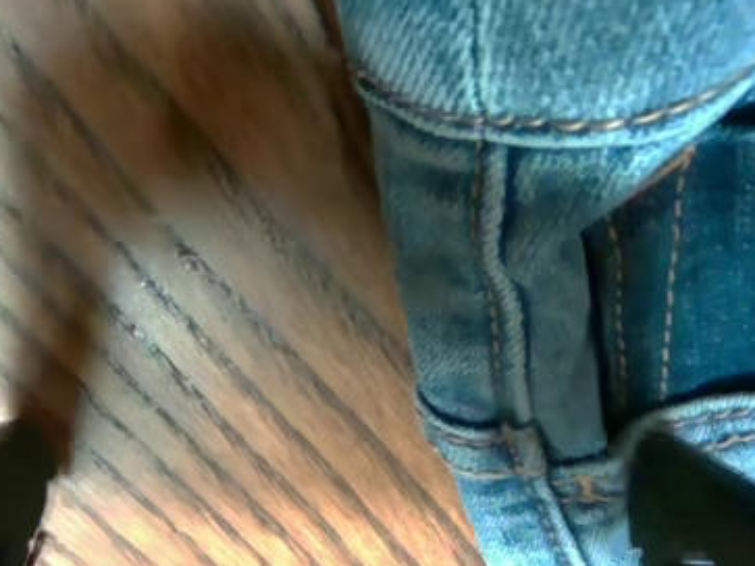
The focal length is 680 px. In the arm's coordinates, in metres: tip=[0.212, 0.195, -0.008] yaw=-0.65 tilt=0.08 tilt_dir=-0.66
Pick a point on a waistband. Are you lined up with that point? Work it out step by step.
Waistband: at (550, 435)
Spot straight below the gripper: (335, 434)
Offset right in the image ≈ 0.028 m
Offset up in the image ≈ 0.008 m
Image right, in the arm's axes = (cos(yaw), sin(yaw)) = (cos(-0.65), sin(-0.65)) = (0.796, -0.605)
Image up, in the arm's axes = (-sin(yaw), cos(yaw)) = (0.605, 0.796)
Move = offset right × image right + offset up × image up = 0.028 × (0.796, -0.605) + 0.008 × (0.605, 0.796) = (0.027, -0.011) m
Target = tip + move = (0.212, 0.195) + (0.027, -0.011) = (0.239, 0.184) m
Length of the move = √(0.027² + (-0.011)²) = 0.029 m
Lined up (within 0.02 m)? 0.029 ≥ 0.02, so no
